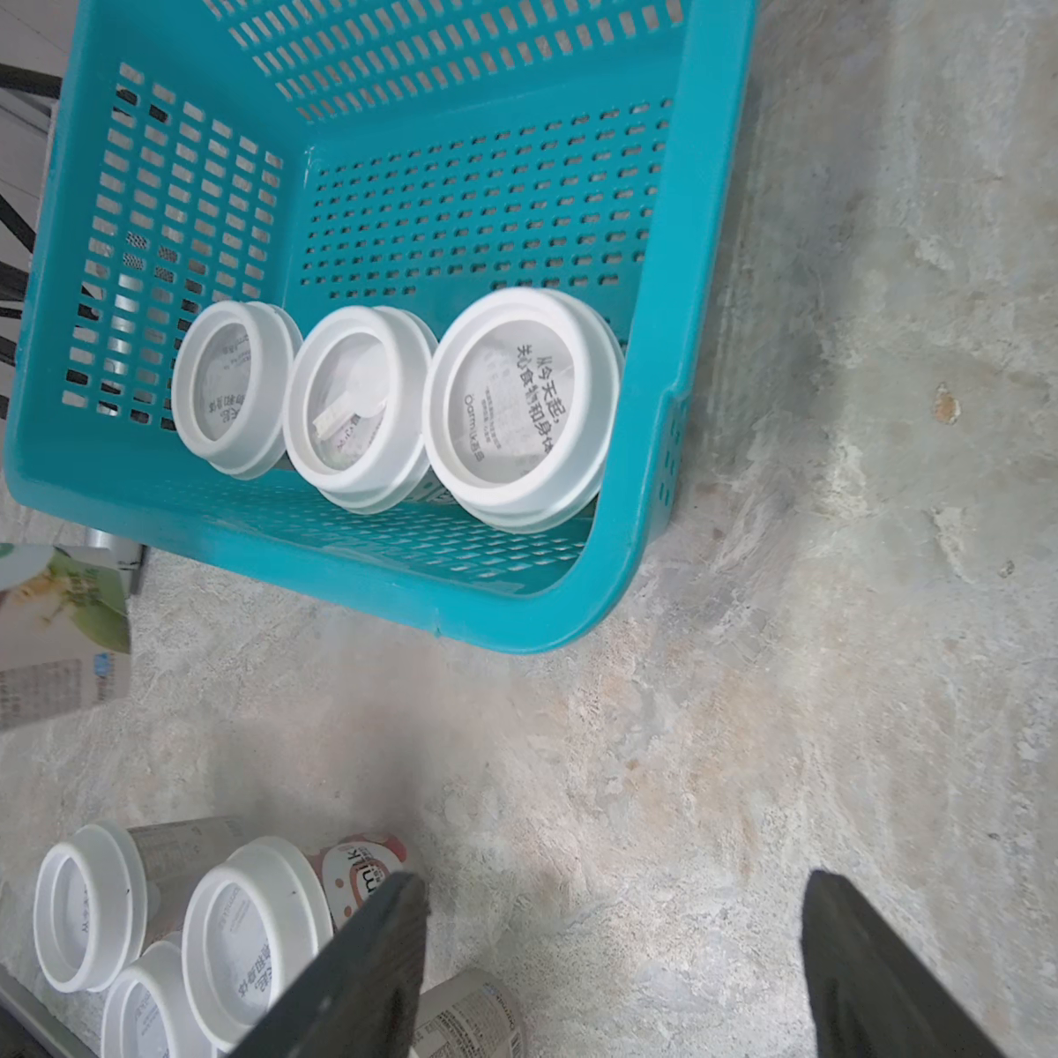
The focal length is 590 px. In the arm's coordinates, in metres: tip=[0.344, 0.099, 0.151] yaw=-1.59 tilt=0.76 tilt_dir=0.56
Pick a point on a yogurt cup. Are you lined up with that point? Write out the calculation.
Yogurt cup: at (118, 879)
Spot straight below the gripper: (790, 759)
Offset right in the image ≈ -0.302 m
Offset up in the image ≈ -0.066 m
Image right, in the arm's axes = (cos(yaw), sin(yaw)) = (cos(-1.59), sin(-1.59)) = (-0.019, -1.000)
Image up, in the arm's axes = (-sin(yaw), cos(yaw)) = (1.000, -0.019)
Move = offset right * image right + offset up * image up = -0.302 * (-0.019, -1.000) + (-0.066) * (1.000, -0.019) = (-0.060, 0.303) m
New position = tip + move = (0.344, 0.099) + (-0.060, 0.303) = (0.284, 0.402) m
Distance to move = sqrt((-0.060)^2 + 0.303^2) = 0.309 m
Lined up (within 0.02 m)? 0.309 >= 0.02, so no
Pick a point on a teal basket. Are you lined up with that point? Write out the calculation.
Teal basket: at (312, 156)
Spot straight below the gripper: (790, 759)
Offset right in the image ≈ -0.272 m
Offset up in the image ≈ 0.317 m
Image right, in the arm's axes = (cos(yaw), sin(yaw)) = (cos(-1.59), sin(-1.59)) = (-0.019, -1.000)
Image up, in the arm's axes = (-sin(yaw), cos(yaw)) = (1.000, -0.019)
Move = offset right * image right + offset up * image up = -0.272 * (-0.019, -1.000) + 0.317 * (1.000, -0.019) = (0.322, 0.266) m
New position = tip + move = (0.344, 0.099) + (0.322, 0.266) = (0.666, 0.365) m
Distance to move = sqrt(0.322^2 + 0.266^2) = 0.418 m
Lined up (within 0.02 m)? 0.418 >= 0.02, so no
